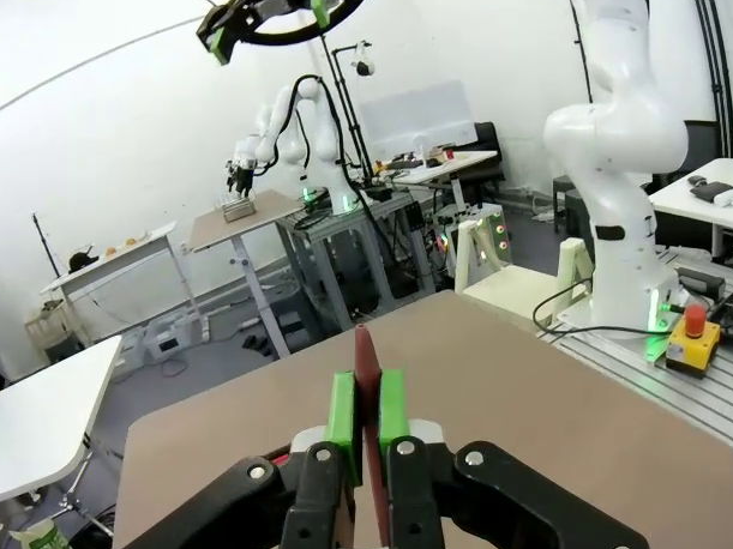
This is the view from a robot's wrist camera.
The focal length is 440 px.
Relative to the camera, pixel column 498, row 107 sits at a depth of 11.9 ft.
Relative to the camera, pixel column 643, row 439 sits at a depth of 1.1 ft.
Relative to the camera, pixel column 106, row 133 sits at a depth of 10.8 ft.
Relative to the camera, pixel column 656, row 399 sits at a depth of 1.7 ft.
